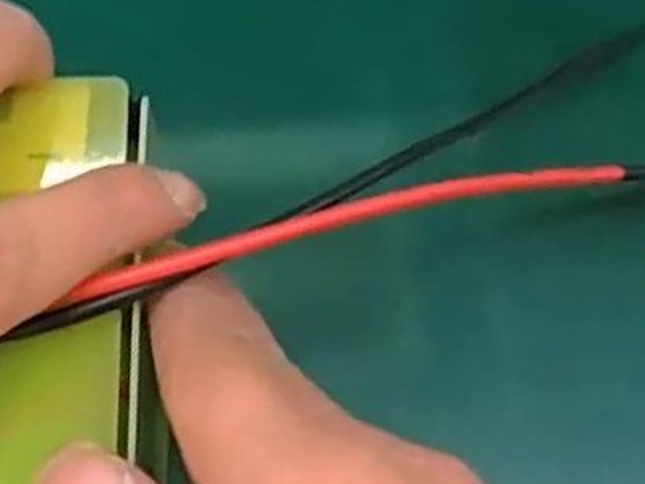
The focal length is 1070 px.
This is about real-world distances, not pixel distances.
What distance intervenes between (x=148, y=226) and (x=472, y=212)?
0.12 metres

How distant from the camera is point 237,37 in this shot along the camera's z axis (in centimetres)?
30.4

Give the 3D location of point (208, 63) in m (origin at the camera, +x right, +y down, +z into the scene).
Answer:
(-0.032, -0.051, 0.301)

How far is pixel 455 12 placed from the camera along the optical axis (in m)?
0.31

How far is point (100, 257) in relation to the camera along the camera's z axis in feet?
0.60

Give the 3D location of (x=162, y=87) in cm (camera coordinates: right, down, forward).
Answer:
(-4.5, -4.3, 29.6)

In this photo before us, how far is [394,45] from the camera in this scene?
0.30 meters

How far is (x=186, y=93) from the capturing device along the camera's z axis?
0.971 feet

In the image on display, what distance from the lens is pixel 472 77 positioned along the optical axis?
0.972 feet

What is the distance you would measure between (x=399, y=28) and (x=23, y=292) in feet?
0.54

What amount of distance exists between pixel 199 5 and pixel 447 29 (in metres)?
0.07

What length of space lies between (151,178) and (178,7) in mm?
127

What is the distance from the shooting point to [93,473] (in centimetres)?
17.6

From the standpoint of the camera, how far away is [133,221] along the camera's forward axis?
0.19 m

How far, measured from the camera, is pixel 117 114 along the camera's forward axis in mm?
212

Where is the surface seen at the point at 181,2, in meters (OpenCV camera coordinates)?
(-0.041, -0.070, 0.307)
